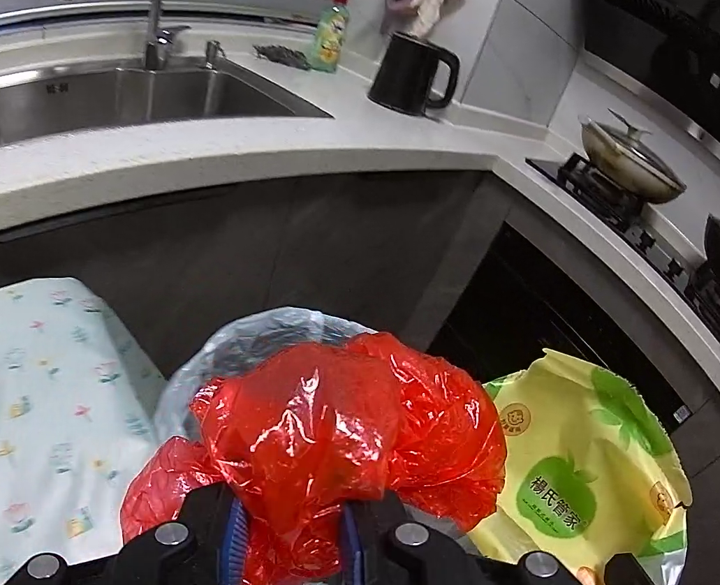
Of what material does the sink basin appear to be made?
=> The sink basin appears to be made of stainless steel.
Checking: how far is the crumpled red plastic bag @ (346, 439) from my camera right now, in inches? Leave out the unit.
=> 3.5
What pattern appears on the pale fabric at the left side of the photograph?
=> The fabric bears a scattered pattern of small, colourful flowers and plants.
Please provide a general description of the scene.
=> The photograph shows a kitchen with a pale countertop above dark cabinets, along which a sink, a kettle and a stove with a lidded pan are arranged. In the foreground, a gripper holds a crumpled red plastic bag in front of a bin with a translucent liner. A patterned pale cloth lies to the left, and a yellow and green wrapper is visible to the right.
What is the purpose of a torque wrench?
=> A torque wrench is used to tighten a bolt or nut to a specified torque.
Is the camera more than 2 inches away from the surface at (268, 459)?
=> yes
